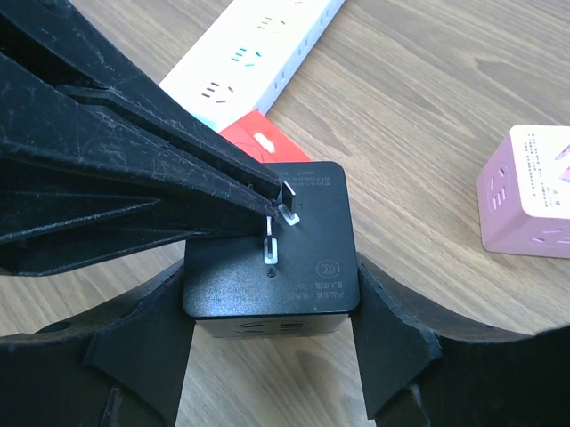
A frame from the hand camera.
### How far ahead of the fingertips, along the gripper's axis, is the pink cube at (523, 184) (mm)? Roughly is fine. Leave out the unit.
51

### Determine whether the power strip at (236, 70) is positioned to the right of the gripper in the frame. True or false?
False

### What's the depth of the power strip at (236, 70) in this frame (mm)? Roughly is fine. Leave out the unit.
275

